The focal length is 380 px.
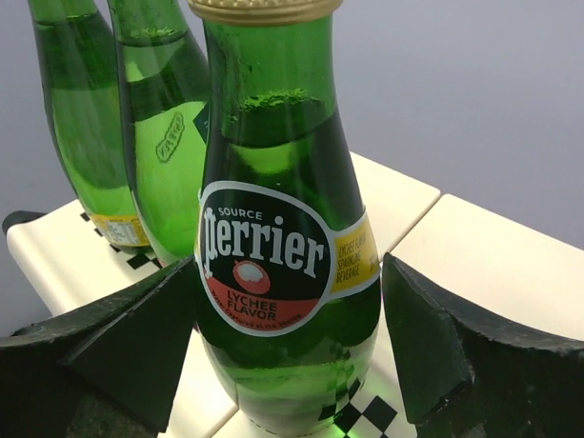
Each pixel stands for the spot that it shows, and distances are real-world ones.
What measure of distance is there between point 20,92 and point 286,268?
0.678 metres

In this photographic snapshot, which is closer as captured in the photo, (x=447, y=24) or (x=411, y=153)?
(x=447, y=24)

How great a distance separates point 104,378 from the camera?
80 millimetres

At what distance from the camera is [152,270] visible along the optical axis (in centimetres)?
25.3

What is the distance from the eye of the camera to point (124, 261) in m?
0.261

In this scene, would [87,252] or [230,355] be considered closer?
[230,355]

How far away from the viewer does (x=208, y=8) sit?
7.0 cm

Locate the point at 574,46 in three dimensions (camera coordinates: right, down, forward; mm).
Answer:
(215, -131, 275)

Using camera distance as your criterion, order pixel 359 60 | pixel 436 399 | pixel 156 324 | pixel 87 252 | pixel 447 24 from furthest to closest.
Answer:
pixel 359 60, pixel 447 24, pixel 87 252, pixel 156 324, pixel 436 399

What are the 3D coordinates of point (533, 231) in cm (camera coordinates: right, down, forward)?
(16.3, 0.9, 24.6)

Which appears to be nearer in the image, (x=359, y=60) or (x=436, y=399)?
(x=436, y=399)

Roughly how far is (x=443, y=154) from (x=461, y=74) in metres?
0.088

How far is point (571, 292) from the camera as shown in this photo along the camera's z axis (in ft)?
0.696

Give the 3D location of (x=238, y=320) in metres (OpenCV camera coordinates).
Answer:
(-0.015, 0.028, 0.104)

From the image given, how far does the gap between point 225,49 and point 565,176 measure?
35.9 centimetres

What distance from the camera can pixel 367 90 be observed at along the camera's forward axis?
0.435 m

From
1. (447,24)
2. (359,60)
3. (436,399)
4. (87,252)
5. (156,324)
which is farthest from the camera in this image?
(359,60)

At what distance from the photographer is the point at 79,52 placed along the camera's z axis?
0.190 metres

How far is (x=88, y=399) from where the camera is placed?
7.4cm

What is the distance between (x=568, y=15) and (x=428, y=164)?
18.7 cm

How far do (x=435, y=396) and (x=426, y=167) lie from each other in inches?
14.95

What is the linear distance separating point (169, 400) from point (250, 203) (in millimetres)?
72

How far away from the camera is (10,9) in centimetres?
53.5
